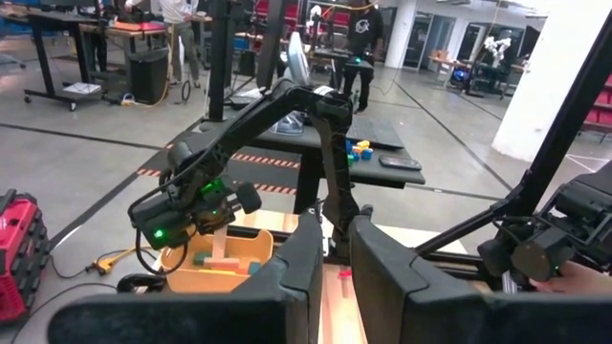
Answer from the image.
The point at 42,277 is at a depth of 5 feet.
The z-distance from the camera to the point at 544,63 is 12 feet.
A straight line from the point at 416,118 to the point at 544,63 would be 6 feet long.
